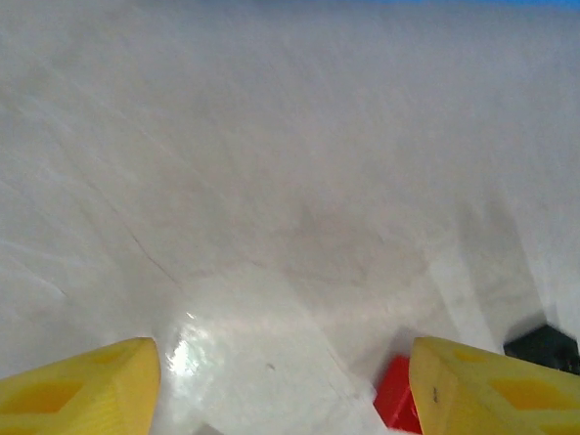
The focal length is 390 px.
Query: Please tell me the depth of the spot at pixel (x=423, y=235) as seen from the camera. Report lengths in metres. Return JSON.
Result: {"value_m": 0.201}
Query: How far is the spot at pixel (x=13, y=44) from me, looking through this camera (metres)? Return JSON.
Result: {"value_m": 0.143}
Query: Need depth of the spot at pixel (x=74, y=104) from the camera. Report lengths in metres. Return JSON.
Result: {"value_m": 0.152}
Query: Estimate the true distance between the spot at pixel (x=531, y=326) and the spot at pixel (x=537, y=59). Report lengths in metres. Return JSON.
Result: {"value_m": 0.152}
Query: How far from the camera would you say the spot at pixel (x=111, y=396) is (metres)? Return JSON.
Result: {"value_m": 0.069}
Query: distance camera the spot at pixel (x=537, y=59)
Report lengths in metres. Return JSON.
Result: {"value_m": 0.193}
